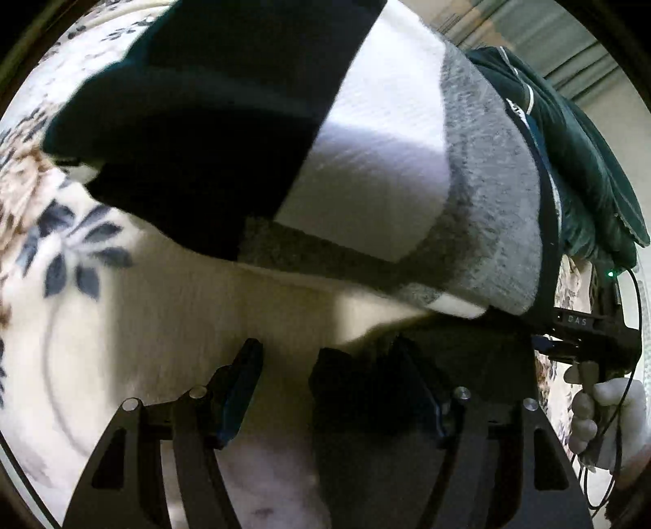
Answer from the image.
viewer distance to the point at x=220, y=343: 106mm
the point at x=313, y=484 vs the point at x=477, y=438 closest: the point at x=477, y=438
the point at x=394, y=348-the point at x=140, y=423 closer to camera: the point at x=140, y=423
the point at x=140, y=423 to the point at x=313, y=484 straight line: 98mm
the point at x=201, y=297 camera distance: 107mm
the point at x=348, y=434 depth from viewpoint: 94mm
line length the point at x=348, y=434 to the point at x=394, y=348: 46mm
